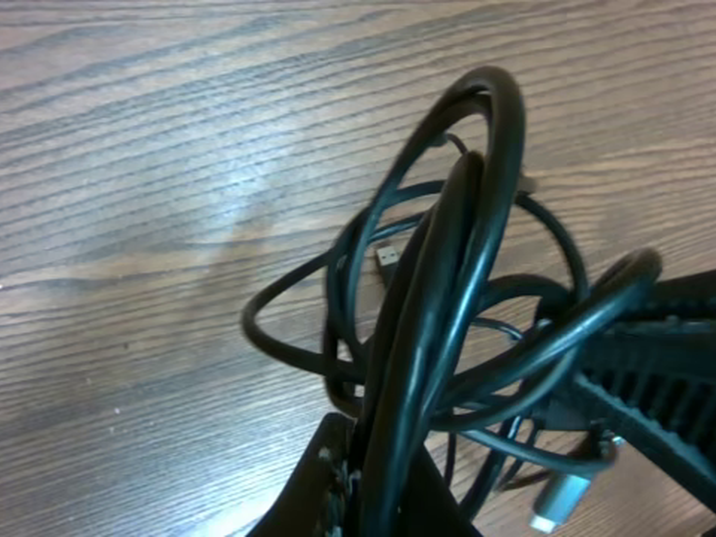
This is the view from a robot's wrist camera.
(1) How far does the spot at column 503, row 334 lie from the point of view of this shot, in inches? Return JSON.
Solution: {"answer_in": 13.8}
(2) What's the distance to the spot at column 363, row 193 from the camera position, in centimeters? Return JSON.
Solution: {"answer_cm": 31.4}
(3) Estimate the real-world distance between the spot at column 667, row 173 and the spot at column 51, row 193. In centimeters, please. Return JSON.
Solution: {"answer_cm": 45.0}
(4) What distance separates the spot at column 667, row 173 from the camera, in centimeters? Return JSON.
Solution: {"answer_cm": 40.1}
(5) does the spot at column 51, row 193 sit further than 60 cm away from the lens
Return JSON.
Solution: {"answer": false}
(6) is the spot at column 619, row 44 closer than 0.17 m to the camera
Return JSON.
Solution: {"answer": false}
